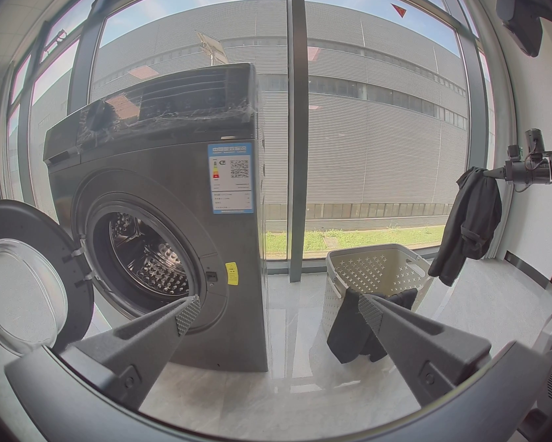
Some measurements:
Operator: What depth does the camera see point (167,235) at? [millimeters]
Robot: about 256 millimeters
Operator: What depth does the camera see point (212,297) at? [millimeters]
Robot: about 306 millimeters
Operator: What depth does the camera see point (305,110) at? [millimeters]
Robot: about 635 millimeters
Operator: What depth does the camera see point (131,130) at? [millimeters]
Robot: about 184 millimeters
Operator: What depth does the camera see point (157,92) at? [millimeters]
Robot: about 169 millimeters
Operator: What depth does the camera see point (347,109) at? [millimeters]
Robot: about 713 millimeters
